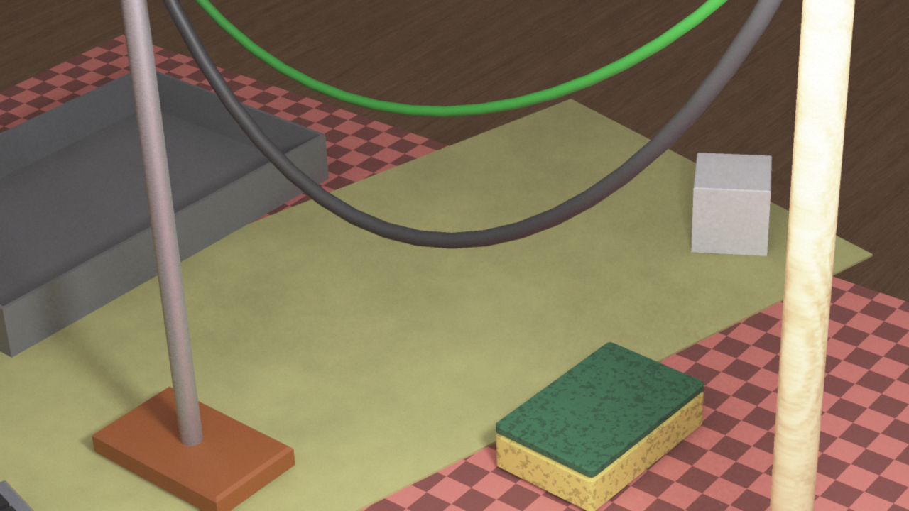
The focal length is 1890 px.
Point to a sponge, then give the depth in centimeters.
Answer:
(599, 425), 101.9 centimeters

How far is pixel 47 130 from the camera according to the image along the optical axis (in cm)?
135.9

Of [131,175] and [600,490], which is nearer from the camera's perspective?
[600,490]

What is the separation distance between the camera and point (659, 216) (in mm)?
1267

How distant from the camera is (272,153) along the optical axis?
34.93 inches

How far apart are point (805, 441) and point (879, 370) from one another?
382 millimetres

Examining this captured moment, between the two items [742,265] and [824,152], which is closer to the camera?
[824,152]

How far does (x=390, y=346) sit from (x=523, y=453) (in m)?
0.16

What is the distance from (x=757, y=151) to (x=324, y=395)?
1.76 meters

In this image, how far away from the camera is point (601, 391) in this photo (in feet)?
3.43

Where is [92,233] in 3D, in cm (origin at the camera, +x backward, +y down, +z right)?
(-126.8, -1.5, -24.2)

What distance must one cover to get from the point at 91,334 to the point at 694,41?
6.802ft

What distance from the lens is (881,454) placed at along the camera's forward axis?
1039 millimetres

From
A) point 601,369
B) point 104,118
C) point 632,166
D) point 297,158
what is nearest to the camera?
point 632,166

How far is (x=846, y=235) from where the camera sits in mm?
2561

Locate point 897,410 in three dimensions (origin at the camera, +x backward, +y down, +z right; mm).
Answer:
(-1073, 88, 251)

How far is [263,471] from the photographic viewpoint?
1024 mm

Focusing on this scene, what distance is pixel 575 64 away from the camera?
304.8 cm
